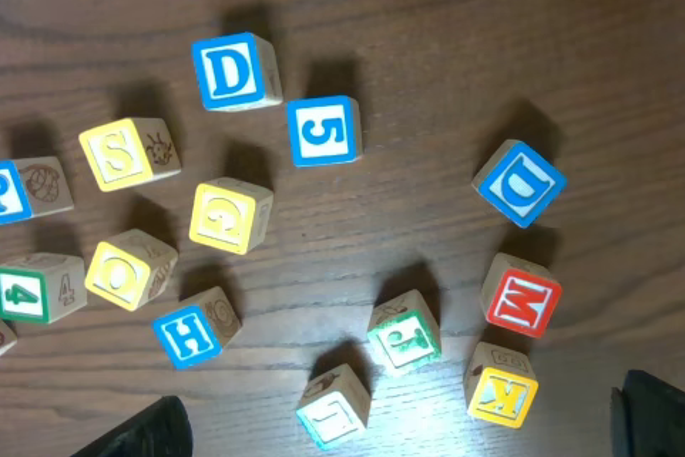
**Question:** If the camera were level and pointing due north, would the block seen at (517, 181) be toward the west or east?
**Answer:** east

**Question:** Is the block seen at (517, 181)'s center x pixel coordinate greater than the small pale wooden cube seen at (333, 405)'s?
**Answer:** yes

